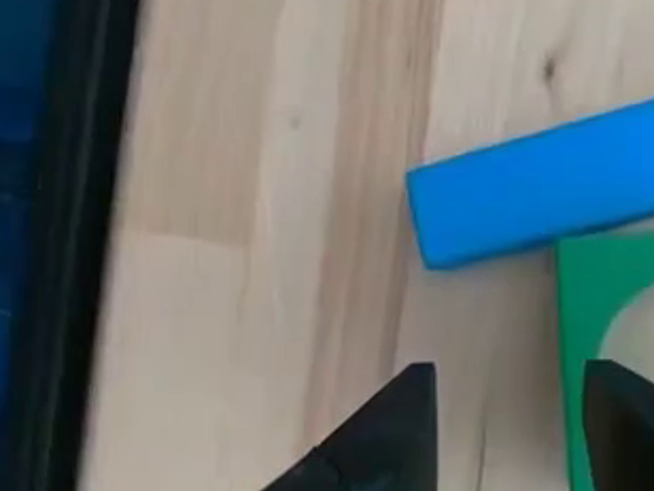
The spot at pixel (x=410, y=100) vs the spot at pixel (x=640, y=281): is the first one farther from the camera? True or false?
true
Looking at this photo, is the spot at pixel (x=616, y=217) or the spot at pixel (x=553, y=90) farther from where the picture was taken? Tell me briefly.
The more distant is the spot at pixel (x=553, y=90).
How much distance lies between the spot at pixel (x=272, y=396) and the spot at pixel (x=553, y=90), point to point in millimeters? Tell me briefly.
Straight line: 109 mm.
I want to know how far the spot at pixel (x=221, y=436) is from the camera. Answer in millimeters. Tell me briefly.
Approximately 196 mm.
